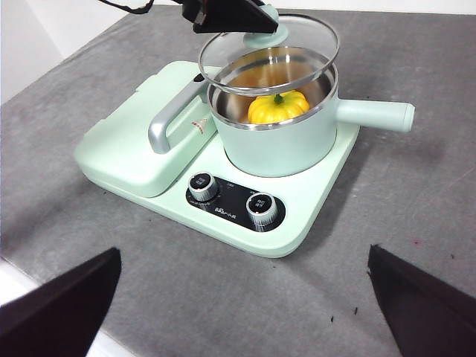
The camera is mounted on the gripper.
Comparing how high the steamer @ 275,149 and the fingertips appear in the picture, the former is higher.
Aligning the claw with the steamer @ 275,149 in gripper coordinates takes 3.5 cm right and 3.5 cm down.
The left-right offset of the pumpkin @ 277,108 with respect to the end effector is 4.3 cm right.
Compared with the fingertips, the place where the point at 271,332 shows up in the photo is lower.
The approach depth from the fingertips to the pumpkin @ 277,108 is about 32.8 cm.
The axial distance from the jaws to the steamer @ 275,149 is 26.1 cm.
